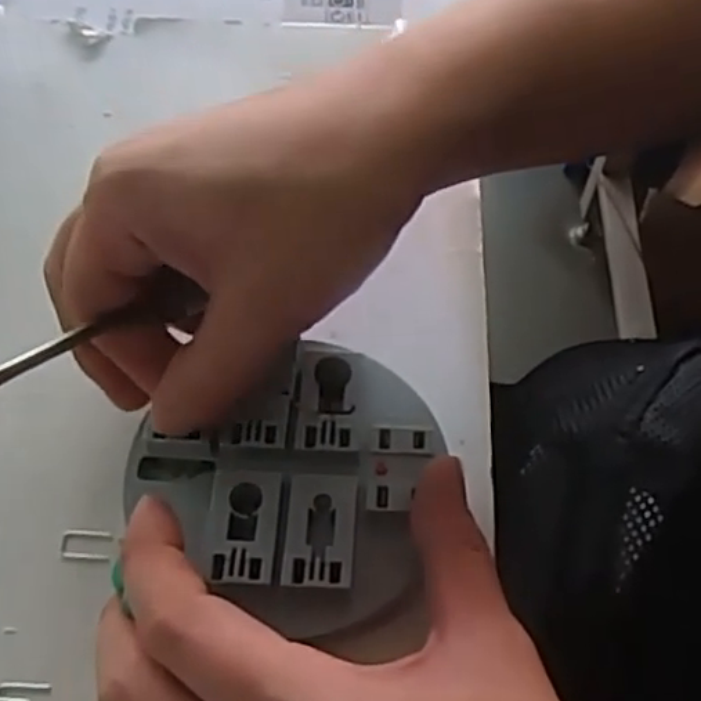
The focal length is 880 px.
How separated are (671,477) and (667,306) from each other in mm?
726

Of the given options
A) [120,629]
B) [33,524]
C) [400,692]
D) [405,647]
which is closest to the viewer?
[400,692]

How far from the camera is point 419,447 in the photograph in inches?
10.97

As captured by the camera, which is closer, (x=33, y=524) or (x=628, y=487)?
(x=33, y=524)

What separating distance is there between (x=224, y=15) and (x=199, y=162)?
211 mm

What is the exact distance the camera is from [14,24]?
41.0 cm

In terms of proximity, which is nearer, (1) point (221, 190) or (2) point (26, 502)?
(1) point (221, 190)

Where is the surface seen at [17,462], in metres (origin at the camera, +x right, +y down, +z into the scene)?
(-0.112, 0.038, 0.299)

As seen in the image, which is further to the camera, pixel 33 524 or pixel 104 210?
pixel 33 524

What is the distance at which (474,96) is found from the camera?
0.25 metres

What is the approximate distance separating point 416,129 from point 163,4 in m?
0.23

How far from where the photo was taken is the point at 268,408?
0.957 ft

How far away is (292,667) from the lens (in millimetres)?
204

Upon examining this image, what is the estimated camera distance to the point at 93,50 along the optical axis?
400mm

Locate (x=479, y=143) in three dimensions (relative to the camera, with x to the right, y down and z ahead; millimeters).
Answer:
(38, -60, 256)

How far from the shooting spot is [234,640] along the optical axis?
8.18 inches

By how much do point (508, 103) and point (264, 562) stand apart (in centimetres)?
15.2

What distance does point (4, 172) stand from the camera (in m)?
0.37

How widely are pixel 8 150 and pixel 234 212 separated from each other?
0.600 ft

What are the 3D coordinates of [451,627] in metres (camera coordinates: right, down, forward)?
(0.027, 0.074, 0.231)

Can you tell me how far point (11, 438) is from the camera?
0.30 meters

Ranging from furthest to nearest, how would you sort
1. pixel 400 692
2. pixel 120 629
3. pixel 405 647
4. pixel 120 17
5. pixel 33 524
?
pixel 120 17 > pixel 33 524 > pixel 405 647 > pixel 120 629 > pixel 400 692
